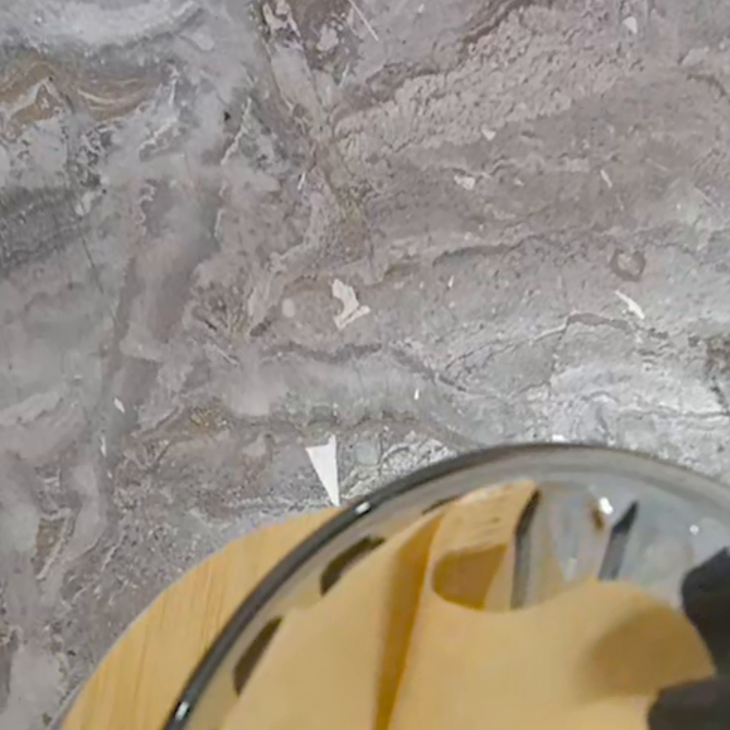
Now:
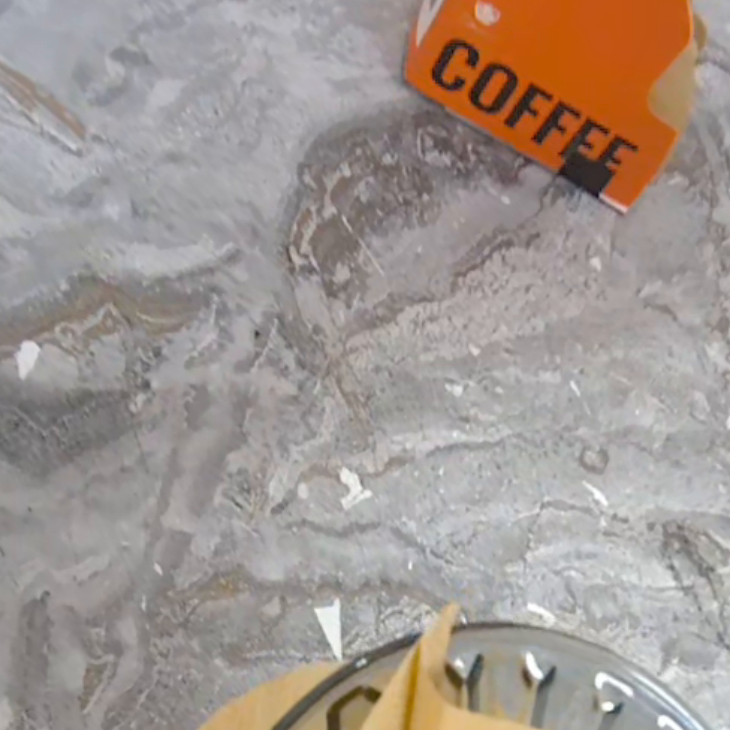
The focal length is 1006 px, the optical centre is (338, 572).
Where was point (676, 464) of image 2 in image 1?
[723, 268]
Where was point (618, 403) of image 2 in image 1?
[656, 196]
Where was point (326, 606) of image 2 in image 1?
[320, 445]
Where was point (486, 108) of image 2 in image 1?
out of view
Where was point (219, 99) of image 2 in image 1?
out of view
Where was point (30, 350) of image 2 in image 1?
out of view
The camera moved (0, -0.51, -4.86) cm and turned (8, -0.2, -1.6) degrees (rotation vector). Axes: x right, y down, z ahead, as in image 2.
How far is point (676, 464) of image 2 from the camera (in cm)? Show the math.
Match in image 1: (723, 268)
Lens distortion: small, but non-square pixels can throw off triangulation
Depth ≈ 41.7 cm
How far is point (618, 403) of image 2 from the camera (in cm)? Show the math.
Match in image 1: (656, 196)
Lens distortion: small, but non-square pixels can throw off triangulation
Depth ≈ 41.5 cm
